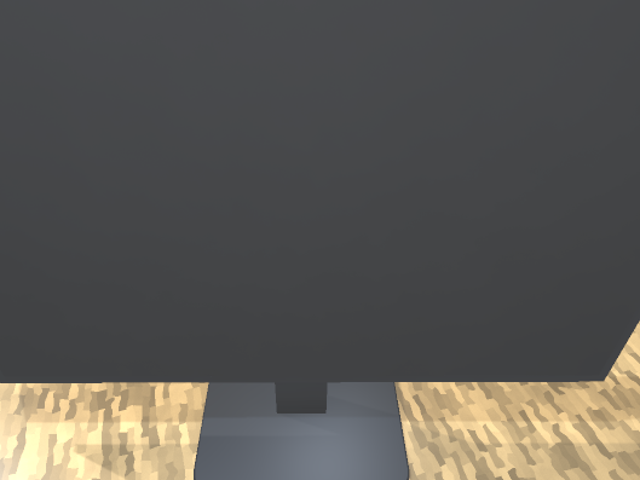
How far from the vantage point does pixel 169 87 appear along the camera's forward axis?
0.327 metres

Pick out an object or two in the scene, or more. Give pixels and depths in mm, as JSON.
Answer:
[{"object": "monitor", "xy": [301, 186], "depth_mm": 375}]

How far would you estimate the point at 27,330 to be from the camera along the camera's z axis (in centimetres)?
46.0

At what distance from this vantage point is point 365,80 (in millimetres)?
328

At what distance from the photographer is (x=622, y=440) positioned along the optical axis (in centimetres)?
56.0

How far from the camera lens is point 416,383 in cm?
61.3

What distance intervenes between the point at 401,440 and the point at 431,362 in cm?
10.6

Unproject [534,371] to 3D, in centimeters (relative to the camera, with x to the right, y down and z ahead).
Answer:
(21.2, 13.1, 51.2)

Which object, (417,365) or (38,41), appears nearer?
(38,41)

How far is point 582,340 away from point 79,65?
474 mm

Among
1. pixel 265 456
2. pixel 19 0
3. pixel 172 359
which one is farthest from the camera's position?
pixel 265 456

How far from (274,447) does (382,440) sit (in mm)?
116

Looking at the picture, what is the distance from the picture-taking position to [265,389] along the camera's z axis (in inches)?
23.22

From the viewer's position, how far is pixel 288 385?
1.751 feet

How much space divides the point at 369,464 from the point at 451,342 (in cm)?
15.7

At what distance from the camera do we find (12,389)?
1.947ft

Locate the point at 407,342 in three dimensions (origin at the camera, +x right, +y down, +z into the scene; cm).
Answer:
(8.2, 9.7, 48.2)
